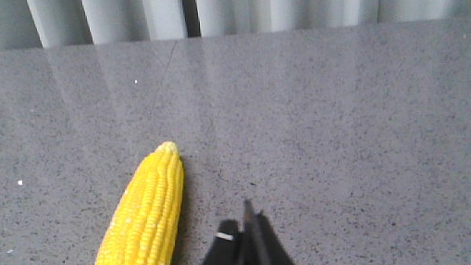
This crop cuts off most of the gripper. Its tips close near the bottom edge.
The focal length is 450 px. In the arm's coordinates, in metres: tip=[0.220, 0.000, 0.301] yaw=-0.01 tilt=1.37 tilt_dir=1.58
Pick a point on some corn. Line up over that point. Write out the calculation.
Corn: pixel (139, 235)
Where the gripper would land: below the image
Offset right in the image ≈ -0.091 m
Offset up in the image ≈ 0.149 m
Image right, in the arm's axes = (cos(yaw), sin(yaw)) = (cos(-0.01), sin(-0.01)) = (1.000, -0.010)
Image up, in the arm's axes = (-sin(yaw), cos(yaw)) = (0.010, 1.000)
Move = offset right × image right + offset up × image up = -0.091 × (1.000, -0.010) + 0.149 × (0.010, 1.000) = (-0.090, 0.150) m
Goal = tip + move = (0.220, 0.000) + (-0.090, 0.150) = (0.130, 0.150) m
Distance to move = √((-0.090)² + 0.150²) = 0.175 m
Already lined up (within 0.02 m)? 0.175 ≥ 0.02, so no
